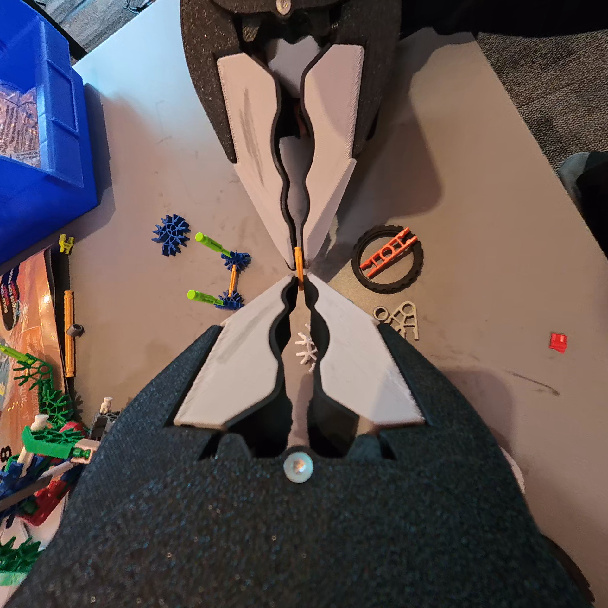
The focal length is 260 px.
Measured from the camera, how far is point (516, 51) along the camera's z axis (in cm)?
84.6

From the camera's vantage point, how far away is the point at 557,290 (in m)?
0.141

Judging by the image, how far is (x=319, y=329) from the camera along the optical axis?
0.103 meters

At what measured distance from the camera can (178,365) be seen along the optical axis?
79mm

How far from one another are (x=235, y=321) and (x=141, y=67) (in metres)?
0.362

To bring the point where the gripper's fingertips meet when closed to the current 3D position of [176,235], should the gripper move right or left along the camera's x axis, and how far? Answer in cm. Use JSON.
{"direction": "left", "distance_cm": 11.1}

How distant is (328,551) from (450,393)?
49mm

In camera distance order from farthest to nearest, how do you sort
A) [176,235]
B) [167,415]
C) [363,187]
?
[176,235] > [363,187] > [167,415]

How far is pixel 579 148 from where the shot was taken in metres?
0.750

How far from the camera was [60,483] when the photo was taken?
0.174 m

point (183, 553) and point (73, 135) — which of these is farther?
point (73, 135)

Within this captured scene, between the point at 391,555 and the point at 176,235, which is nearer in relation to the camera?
the point at 391,555

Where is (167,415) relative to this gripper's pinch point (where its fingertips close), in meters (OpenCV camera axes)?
(-0.035, 0.044, -0.087)

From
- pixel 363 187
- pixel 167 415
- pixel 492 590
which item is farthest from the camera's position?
pixel 363 187

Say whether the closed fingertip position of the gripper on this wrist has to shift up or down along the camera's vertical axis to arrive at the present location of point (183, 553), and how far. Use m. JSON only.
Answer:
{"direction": "down", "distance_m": 0.055}

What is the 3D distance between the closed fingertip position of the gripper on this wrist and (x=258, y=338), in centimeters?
7.0

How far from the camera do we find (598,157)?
26.5cm

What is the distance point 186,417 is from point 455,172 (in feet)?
0.657

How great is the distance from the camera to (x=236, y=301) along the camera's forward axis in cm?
19.5

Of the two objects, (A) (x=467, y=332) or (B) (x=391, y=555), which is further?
(A) (x=467, y=332)

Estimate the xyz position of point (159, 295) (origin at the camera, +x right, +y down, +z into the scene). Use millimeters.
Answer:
(-129, -7, 227)

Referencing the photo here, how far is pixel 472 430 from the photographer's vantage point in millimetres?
62

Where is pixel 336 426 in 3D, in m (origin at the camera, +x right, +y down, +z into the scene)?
(0.009, 0.034, 0.071)

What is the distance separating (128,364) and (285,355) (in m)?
0.150

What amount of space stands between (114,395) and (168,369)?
20.3 centimetres

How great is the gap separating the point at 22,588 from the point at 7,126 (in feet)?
1.322

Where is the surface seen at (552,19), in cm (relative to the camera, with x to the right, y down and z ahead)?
(16.2, -18.6, 16.7)
